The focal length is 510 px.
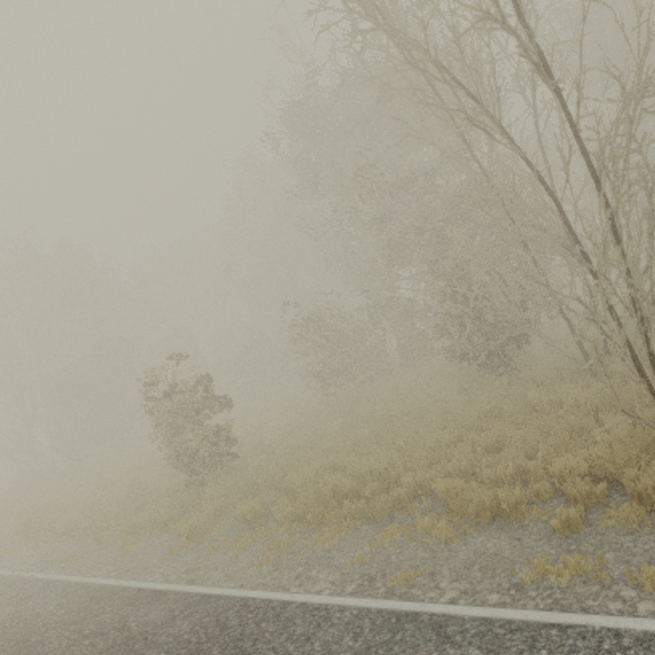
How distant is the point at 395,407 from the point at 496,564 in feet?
28.8

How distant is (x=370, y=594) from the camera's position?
6.33m

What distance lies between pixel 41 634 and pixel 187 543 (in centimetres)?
289

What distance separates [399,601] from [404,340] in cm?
1736

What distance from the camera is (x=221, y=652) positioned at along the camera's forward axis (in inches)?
233

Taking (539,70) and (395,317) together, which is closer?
(539,70)

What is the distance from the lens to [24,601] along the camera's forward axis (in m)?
10.1

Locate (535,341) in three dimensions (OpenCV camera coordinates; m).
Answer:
(7.87, 0.55, 19.05)

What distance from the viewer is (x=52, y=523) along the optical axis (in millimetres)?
15252

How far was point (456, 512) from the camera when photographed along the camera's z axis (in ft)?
25.1

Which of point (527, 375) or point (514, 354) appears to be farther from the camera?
point (514, 354)

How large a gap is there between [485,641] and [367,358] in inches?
742

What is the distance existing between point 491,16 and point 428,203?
11154mm

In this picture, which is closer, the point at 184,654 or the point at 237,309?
the point at 184,654

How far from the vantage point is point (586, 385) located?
11.7 metres

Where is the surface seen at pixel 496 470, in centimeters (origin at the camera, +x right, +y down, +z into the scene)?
(277, 233, 827)

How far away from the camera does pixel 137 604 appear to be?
8.15 m

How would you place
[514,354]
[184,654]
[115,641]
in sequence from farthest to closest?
[514,354], [115,641], [184,654]

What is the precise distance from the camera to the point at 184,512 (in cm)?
1323

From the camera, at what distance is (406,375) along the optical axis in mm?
20620

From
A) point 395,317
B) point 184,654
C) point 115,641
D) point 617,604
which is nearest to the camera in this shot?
point 617,604

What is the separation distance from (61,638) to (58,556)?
244 inches
